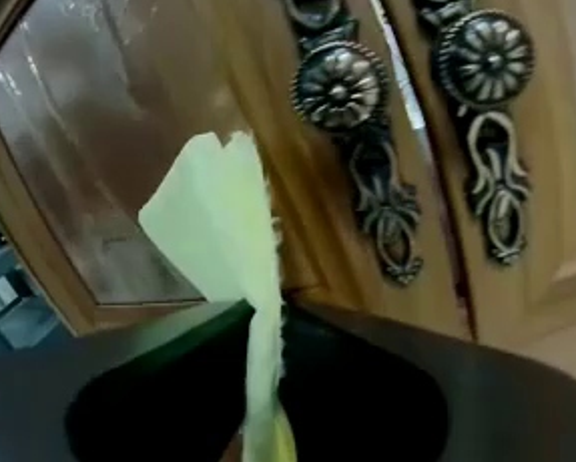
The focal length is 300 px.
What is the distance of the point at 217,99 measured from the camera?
9.3cm

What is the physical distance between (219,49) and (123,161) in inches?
2.77

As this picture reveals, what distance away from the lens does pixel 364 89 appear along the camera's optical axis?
59 mm

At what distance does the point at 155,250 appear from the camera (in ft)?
0.474

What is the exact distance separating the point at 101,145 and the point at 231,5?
0.291ft

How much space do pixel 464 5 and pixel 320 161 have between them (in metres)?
0.060

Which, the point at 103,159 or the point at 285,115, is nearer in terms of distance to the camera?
the point at 285,115

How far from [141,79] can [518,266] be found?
0.153 m

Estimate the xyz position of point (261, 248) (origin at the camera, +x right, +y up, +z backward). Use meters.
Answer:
(-0.008, -0.006, -0.098)

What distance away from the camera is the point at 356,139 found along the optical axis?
0.267 ft

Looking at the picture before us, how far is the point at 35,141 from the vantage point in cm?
13.1

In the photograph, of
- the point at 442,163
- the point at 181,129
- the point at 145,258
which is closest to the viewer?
the point at 442,163

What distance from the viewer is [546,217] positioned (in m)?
0.084

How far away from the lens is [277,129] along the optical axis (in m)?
0.091

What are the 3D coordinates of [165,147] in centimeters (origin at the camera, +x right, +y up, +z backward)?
(-4.9, 3.1, -11.0)

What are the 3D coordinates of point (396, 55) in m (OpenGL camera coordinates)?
(0.030, 0.045, -0.068)

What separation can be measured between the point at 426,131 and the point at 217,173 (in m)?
0.067

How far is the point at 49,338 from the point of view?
0.731 metres

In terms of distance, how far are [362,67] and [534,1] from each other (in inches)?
2.20

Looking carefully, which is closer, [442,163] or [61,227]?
[442,163]

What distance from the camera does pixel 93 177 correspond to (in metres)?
0.131

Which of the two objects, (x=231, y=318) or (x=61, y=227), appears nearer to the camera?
(x=231, y=318)

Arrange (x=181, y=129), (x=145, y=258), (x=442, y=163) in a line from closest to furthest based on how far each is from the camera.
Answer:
(x=442, y=163) → (x=181, y=129) → (x=145, y=258)
